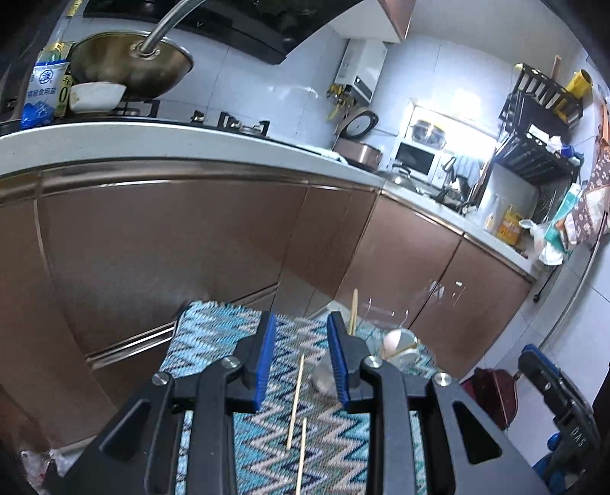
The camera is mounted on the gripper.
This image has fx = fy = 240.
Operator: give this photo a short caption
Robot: robot gripper in a home kitchen
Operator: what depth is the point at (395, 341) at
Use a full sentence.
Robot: The depth of the point at (395, 341) is 12.4 inches.
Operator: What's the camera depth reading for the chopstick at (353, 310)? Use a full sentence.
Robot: Along the camera's viewing axis, the chopstick at (353, 310) is 13.5 inches out.
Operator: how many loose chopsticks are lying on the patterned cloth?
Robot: two chopsticks
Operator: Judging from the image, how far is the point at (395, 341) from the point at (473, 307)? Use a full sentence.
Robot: The vector from the point at (395, 341) to the point at (473, 307) has a length of 34.9 inches.
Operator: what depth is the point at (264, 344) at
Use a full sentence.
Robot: Looking through the camera, the point at (264, 344) is about 3.5 inches away.
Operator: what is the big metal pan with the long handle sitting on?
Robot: it's on the stove at the left of the counter.
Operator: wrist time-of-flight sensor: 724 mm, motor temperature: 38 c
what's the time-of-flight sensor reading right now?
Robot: the time-of-flight sensor reads 724 mm.
